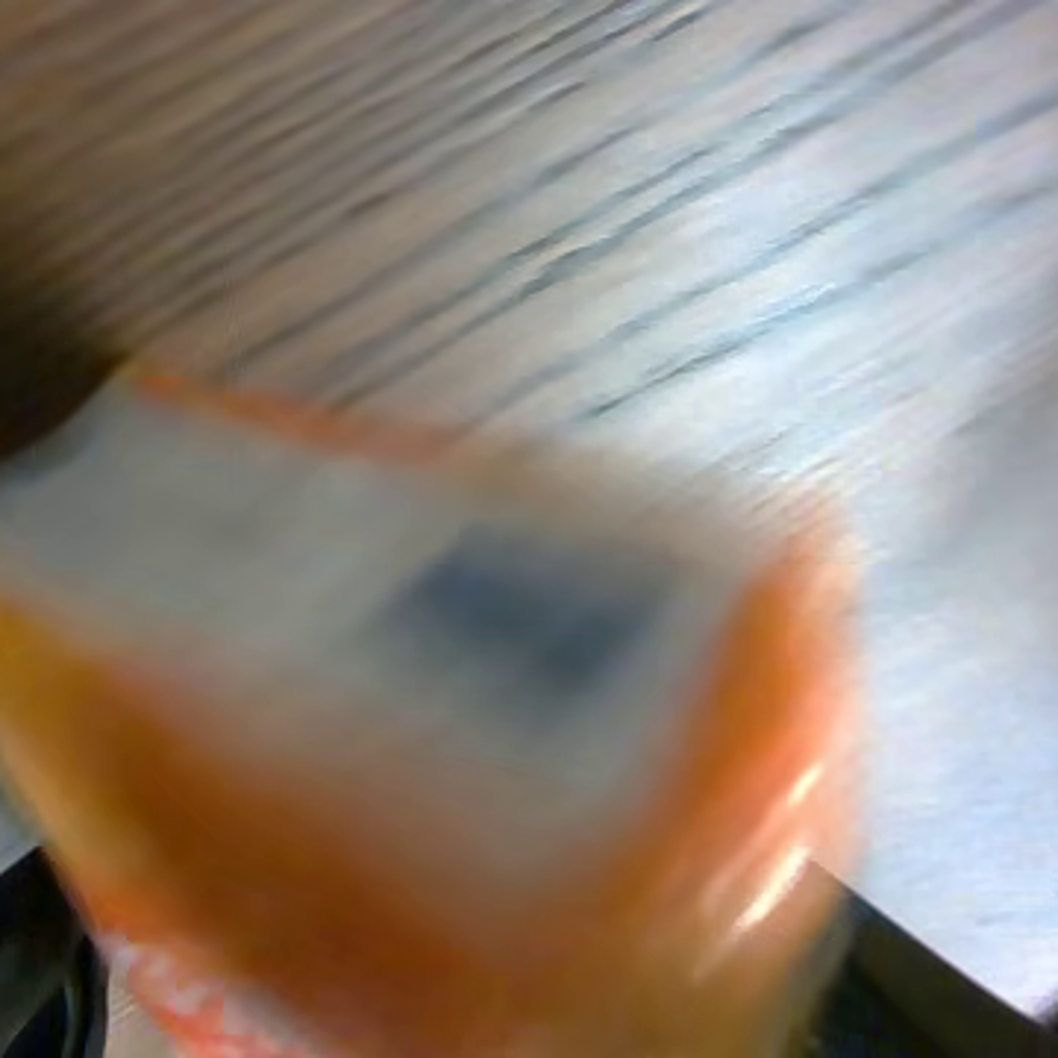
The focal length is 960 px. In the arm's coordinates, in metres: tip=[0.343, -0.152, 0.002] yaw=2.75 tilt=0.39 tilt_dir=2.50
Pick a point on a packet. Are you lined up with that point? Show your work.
Packet: at (407, 721)
Spot straight below the gripper: (358, 769)
Error right in the image ≈ -0.001 m
Error up in the image ≈ 0.024 m
Image right, in the arm's axes = (cos(yaw), sin(yaw)) = (cos(2.75), sin(2.75)) = (-0.924, 0.382)
Image up, in the arm's axes = (-sin(yaw), cos(yaw)) = (-0.382, -0.924)
Move = error right * image right + error up * image up = -0.001 * (-0.924, 0.382) + 0.024 * (-0.382, -0.924) = (-0.008, -0.023) m
New position = tip + move = (0.343, -0.152) + (-0.008, -0.023) = (0.335, -0.175) m
Distance to move = sqrt((-0.008)^2 + (-0.023)^2) = 0.024 m
Lined up (within 0.02 m)? 0.024 >= 0.02, so no
